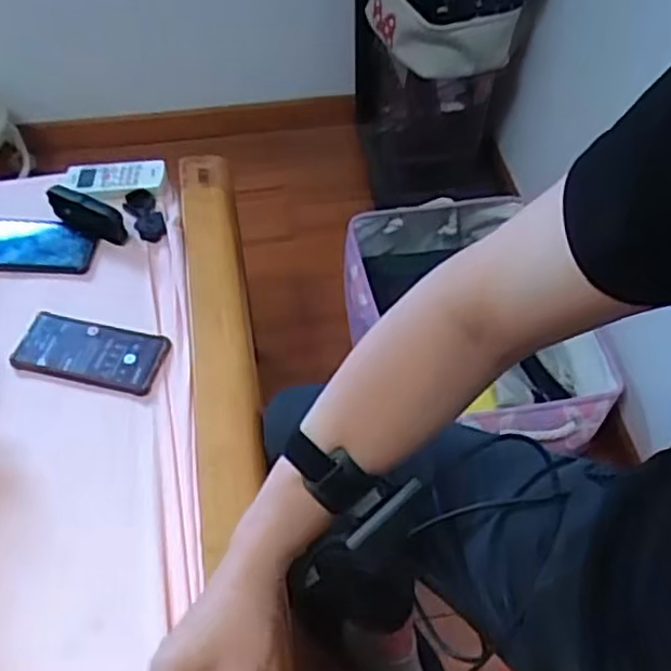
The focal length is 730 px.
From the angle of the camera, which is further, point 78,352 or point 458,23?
point 458,23

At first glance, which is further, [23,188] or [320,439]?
[23,188]

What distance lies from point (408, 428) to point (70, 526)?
1.341 ft

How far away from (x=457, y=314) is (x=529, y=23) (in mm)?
1108

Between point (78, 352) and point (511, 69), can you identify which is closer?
point (78, 352)

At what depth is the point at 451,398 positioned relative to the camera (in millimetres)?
471

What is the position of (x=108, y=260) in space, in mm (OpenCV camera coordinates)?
(-287, -95, 926)

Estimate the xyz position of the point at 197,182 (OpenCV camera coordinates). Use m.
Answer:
(-0.190, -0.211, 1.006)

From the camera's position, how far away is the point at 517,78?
1.45m

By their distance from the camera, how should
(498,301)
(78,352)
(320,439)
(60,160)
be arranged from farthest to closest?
(60,160)
(78,352)
(320,439)
(498,301)

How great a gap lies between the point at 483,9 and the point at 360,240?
459 mm

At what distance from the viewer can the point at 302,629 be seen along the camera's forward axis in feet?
3.05

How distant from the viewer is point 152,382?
31.64 inches

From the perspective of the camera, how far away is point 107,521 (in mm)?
716

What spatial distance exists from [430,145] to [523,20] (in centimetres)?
34.8

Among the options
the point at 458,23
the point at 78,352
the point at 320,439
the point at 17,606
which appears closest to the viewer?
the point at 320,439

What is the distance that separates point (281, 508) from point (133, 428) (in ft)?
1.14

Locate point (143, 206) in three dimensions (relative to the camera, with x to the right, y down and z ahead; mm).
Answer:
(-255, -172, 969)

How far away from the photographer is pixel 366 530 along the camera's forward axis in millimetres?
495

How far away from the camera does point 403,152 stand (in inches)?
63.96

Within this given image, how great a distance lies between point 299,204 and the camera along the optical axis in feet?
5.74

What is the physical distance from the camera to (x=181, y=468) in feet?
2.42

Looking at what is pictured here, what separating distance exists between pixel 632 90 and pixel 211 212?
1138mm
